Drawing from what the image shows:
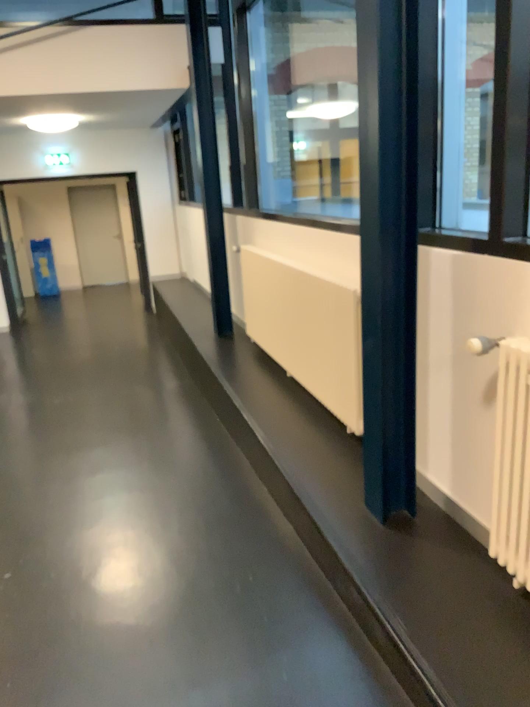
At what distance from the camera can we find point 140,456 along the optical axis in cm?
390

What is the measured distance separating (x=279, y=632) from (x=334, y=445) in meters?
1.16

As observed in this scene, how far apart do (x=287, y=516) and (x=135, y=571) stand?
76 cm

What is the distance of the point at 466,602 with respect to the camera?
6.28ft

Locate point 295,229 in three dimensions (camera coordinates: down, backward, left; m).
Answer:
(-0.75, -3.80, -0.20)

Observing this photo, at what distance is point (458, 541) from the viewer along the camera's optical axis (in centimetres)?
223

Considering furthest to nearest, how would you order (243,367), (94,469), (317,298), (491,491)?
(243,367), (94,469), (317,298), (491,491)

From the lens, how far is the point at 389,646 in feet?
6.22

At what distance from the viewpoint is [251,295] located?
4.68 meters

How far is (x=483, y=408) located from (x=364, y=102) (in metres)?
1.12

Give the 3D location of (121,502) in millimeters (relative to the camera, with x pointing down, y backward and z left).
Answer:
(853, -3230, 774)

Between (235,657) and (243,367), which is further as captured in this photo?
(243,367)

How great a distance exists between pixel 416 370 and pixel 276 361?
1.98 metres

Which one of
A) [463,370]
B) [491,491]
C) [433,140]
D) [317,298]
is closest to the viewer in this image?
[491,491]

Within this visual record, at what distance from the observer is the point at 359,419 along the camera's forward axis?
2680 mm

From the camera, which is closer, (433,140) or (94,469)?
(433,140)

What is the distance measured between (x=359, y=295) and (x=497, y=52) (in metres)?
0.91

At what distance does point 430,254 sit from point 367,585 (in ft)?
4.04

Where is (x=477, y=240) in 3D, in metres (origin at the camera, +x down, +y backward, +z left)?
(-0.37, -2.07, -0.74)

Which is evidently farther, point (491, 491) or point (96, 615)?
point (96, 615)

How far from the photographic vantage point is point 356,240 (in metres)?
2.83

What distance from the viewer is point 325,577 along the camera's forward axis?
2365 millimetres

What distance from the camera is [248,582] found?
94.8 inches
